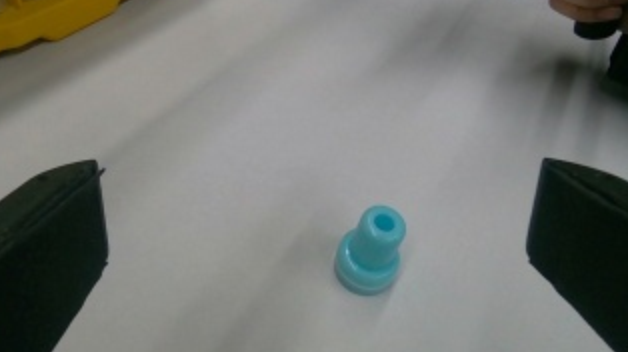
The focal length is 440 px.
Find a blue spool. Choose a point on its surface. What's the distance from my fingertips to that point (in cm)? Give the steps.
Where the fingertips would meet: at (307, 177), depth ≈ 11.4 cm
Blue spool: at (369, 253), depth ≈ 16.9 cm
Ahead = object depth − fingertip depth = 16.9 − 11.4 = 5.5 cm
Right of the fingertips ≈ 2.9 cm
Down from the fingertips ≈ 3.3 cm
Distance = √(ahead² + right² + down²) = √(5.5² + 2.9² + 3.3²) = 7.0 cm
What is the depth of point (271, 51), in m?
0.30
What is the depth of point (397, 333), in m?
0.17
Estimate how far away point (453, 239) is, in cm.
20.7
